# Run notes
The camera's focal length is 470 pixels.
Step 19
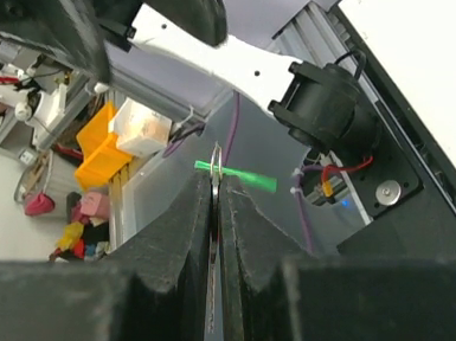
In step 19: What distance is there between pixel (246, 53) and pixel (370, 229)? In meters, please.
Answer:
0.240 m
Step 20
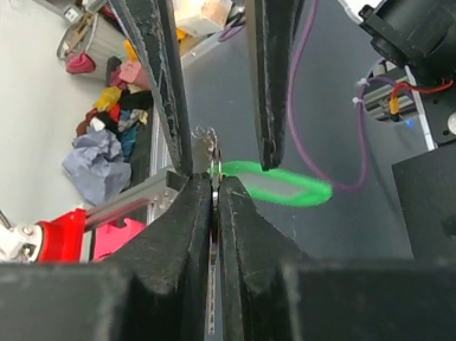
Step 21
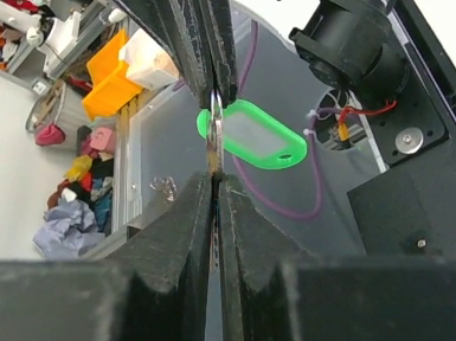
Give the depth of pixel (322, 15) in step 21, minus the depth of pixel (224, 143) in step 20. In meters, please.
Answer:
-0.330 m
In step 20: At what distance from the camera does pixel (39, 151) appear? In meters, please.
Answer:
2.445 m
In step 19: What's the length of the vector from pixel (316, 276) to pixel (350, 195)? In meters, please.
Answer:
0.554 m
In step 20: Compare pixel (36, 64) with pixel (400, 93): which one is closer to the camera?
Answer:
Pixel (400, 93)
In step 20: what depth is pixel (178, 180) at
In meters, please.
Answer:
0.792 m
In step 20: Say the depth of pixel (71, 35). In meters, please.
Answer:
2.757 m
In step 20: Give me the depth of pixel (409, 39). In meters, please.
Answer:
0.421 m
